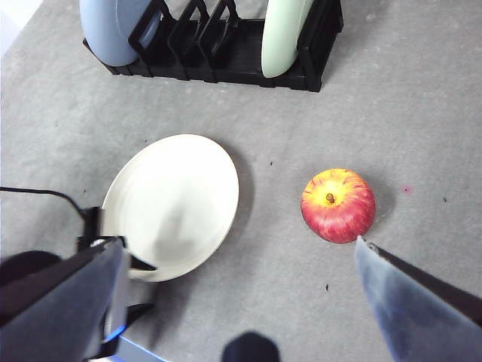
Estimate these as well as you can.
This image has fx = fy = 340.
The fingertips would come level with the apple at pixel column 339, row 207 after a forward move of 0.171m.
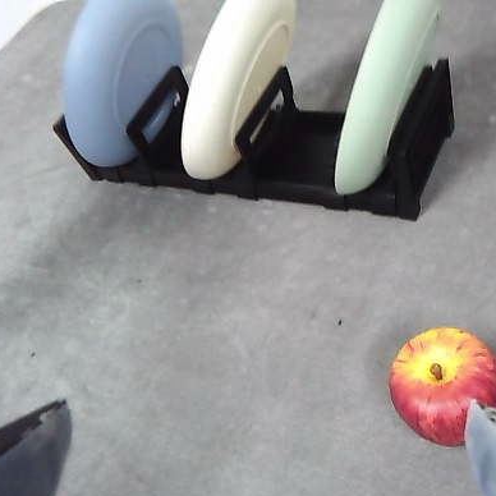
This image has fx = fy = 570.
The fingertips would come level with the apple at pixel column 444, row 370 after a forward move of 0.206m.
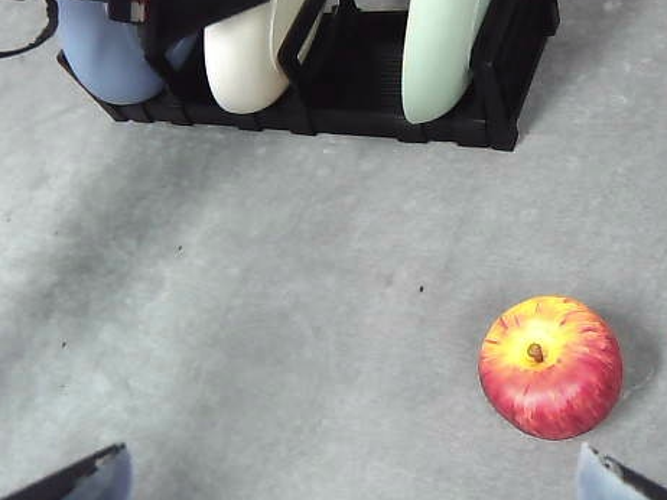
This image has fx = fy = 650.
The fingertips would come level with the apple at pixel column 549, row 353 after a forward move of 0.184m.
